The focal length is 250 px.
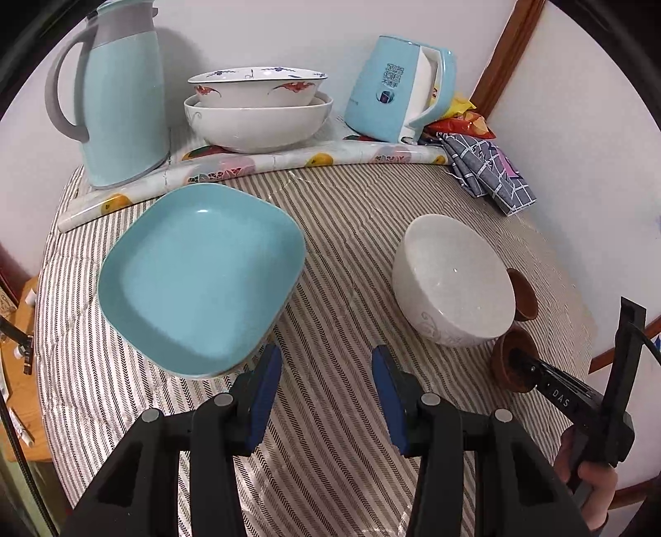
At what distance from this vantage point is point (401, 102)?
31.3 centimetres

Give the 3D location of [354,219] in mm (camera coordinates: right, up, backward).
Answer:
(30, 72, -267)

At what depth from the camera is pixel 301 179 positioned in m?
0.284

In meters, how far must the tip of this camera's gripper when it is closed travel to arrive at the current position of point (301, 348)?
0.058

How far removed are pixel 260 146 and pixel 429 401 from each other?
286 mm

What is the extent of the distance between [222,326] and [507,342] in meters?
0.266

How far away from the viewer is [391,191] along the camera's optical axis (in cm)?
31.6

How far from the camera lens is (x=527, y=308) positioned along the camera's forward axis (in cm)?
24.5

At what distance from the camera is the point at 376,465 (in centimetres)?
14.9

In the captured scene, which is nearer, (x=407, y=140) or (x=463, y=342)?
(x=463, y=342)

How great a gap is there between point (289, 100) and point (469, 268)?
0.856 ft

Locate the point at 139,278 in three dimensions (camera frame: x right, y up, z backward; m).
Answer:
(-0.148, 0.007, -0.162)

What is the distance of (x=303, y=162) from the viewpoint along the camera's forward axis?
281 mm

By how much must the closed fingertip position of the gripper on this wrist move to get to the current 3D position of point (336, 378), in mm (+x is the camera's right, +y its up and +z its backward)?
(7, -33, -48)

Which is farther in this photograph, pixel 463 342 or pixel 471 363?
pixel 471 363

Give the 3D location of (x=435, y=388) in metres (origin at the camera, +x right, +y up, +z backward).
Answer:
(0.093, -0.087, -0.191)

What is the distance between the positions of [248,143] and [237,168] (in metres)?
0.033

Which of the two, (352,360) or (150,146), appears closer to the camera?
(352,360)

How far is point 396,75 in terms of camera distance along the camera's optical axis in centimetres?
28.3

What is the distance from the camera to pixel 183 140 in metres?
0.285

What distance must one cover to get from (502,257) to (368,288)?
250 mm

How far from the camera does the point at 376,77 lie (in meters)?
0.299

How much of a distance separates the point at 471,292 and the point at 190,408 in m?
0.254

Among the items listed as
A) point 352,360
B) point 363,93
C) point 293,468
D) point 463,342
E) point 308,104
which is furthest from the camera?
point 363,93

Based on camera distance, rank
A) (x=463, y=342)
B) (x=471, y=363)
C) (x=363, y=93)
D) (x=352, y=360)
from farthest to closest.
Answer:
(x=363, y=93) > (x=471, y=363) > (x=352, y=360) > (x=463, y=342)

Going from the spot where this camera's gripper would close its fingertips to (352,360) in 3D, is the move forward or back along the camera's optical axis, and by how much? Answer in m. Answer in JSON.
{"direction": "forward", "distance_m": 0.058}

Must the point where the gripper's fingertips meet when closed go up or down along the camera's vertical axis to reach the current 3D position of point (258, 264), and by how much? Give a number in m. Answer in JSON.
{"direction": "up", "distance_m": 0.052}
